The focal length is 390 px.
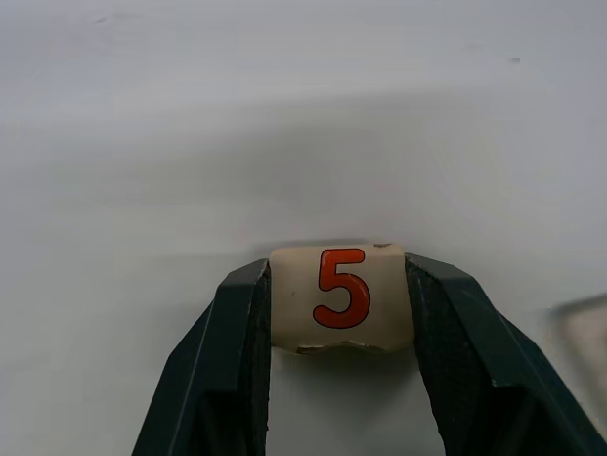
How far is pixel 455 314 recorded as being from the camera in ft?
0.22

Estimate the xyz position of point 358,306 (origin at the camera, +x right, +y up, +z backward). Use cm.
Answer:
(1.3, -1.9, -9.2)

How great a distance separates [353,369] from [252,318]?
1.62 inches

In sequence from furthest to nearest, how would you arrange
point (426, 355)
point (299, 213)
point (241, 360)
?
point (299, 213) → point (426, 355) → point (241, 360)

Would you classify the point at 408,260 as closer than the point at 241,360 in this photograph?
No

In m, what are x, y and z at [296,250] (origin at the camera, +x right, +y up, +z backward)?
(-0.002, -0.006, -0.100)

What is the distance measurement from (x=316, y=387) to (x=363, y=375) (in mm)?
12

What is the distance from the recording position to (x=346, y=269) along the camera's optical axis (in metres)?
0.10

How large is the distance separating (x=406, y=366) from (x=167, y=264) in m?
0.07

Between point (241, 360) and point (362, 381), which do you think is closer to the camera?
point (241, 360)

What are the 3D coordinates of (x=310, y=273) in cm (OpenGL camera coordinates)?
(0.2, -1.1, -9.6)

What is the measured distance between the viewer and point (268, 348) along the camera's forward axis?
8.8 cm

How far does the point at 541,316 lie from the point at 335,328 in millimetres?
57

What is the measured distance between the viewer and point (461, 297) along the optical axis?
0.230ft

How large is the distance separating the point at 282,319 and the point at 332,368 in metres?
0.02

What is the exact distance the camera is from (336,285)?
0.09m

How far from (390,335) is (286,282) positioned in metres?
0.03

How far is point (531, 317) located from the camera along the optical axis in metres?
0.10

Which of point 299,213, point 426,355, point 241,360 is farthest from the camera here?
point 299,213

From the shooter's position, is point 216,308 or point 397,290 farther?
point 397,290

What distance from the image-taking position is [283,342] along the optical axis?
0.09 m

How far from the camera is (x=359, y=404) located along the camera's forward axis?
94 mm

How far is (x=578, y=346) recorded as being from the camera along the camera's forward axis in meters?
0.10
